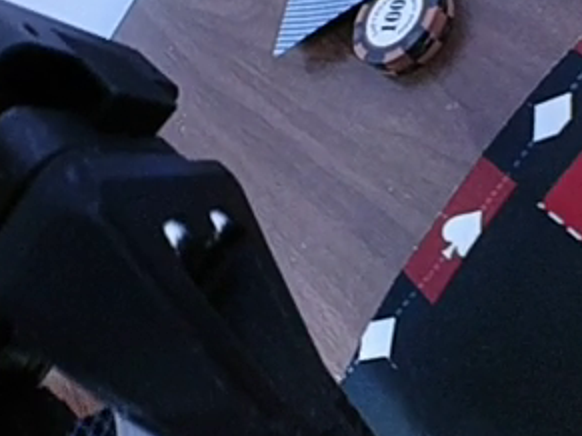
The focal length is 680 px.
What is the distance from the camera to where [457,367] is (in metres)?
0.180

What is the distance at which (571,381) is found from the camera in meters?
0.154

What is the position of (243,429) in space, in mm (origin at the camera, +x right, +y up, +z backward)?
(-6, -28, -86)

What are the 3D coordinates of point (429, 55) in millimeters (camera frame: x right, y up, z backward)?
(48, 56, -227)

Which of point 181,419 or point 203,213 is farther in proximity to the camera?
point 203,213

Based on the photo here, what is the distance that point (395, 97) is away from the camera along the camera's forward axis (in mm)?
236

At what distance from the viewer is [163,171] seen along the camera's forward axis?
0.104 meters

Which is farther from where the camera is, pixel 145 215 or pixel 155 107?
pixel 155 107

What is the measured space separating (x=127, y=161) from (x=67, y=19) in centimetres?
46.9

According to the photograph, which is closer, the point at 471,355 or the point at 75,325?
the point at 75,325

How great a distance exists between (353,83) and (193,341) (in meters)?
0.189

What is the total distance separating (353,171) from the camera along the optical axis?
240 mm

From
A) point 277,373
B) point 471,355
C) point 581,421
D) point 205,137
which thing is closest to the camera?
point 277,373

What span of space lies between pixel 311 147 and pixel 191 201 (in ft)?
0.510

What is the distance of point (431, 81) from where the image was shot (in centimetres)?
22.5

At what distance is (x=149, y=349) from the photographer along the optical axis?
0.269ft

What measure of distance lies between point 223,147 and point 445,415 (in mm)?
173

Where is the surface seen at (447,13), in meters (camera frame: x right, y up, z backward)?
(0.054, 0.071, -0.225)

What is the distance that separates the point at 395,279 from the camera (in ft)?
0.677

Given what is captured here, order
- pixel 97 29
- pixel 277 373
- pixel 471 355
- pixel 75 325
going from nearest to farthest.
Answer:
pixel 75 325
pixel 277 373
pixel 471 355
pixel 97 29

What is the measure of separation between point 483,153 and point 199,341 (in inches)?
5.35

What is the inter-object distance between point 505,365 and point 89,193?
12.8 centimetres

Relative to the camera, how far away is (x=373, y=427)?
194 millimetres
